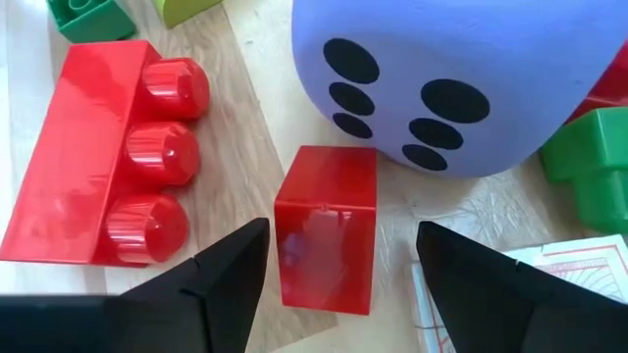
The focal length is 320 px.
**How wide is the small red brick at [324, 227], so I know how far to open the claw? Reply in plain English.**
From the image, the width of the small red brick at [324, 227] is estimated at 3 cm.

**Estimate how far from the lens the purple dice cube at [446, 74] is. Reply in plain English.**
In this image, the depth of the purple dice cube at [446, 74] is roughly 7 cm.

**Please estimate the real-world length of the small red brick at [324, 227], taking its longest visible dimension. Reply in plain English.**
The span of the small red brick at [324, 227] along its longest direction is 6 cm.

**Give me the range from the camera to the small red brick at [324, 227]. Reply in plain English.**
The small red brick at [324, 227] appears at a camera distance of 10 cm.

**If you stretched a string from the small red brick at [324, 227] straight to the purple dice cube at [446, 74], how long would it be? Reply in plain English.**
In the real scene, the small red brick at [324, 227] and the purple dice cube at [446, 74] are separated by 5 cm, point to point.

